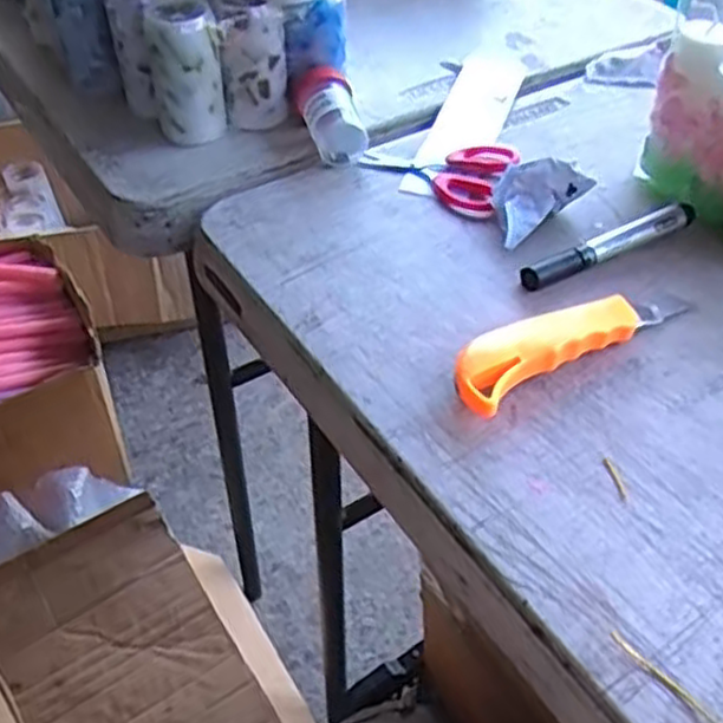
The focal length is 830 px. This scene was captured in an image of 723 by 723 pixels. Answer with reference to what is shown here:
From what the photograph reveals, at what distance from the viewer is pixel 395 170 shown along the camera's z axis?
24.35 inches

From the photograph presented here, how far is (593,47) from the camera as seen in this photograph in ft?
2.51

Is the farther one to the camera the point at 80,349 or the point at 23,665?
the point at 80,349

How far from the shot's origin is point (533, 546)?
39.4 centimetres

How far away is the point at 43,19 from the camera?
0.76m

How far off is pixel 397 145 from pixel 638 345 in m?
0.26

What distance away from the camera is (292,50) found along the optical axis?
25.09 inches

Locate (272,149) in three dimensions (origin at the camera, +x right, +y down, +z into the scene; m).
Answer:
(-0.069, -0.163, 0.639)

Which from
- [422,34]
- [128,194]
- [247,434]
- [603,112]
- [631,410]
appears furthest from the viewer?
[247,434]

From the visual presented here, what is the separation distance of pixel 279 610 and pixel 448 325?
776 mm

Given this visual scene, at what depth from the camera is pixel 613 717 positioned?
34.6cm

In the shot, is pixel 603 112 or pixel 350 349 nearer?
pixel 350 349

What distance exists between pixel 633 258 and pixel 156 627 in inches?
25.21

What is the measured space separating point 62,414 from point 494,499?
2.659 feet

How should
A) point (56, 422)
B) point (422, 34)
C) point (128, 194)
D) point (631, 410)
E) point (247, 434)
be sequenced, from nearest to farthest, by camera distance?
point (631, 410)
point (128, 194)
point (422, 34)
point (56, 422)
point (247, 434)

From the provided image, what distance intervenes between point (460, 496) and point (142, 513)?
25.65 inches

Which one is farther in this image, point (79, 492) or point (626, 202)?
point (79, 492)

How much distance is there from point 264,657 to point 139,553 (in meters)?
0.19

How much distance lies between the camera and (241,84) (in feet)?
2.06

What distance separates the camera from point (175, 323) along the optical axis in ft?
4.80

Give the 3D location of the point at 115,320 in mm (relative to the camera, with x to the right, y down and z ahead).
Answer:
(-425, -70, 1432)

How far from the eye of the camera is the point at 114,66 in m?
0.67

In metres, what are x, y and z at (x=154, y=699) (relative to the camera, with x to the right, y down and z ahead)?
(-0.210, 0.342, 0.847)
